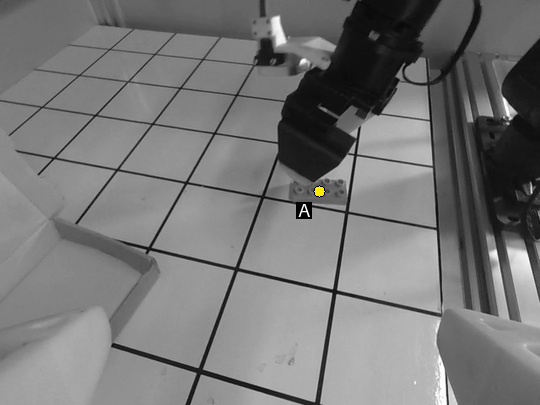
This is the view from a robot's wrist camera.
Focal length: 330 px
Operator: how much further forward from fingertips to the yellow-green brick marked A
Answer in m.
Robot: Around 0.289 m.
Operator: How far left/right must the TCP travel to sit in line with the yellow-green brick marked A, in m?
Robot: Right: 0.056 m.
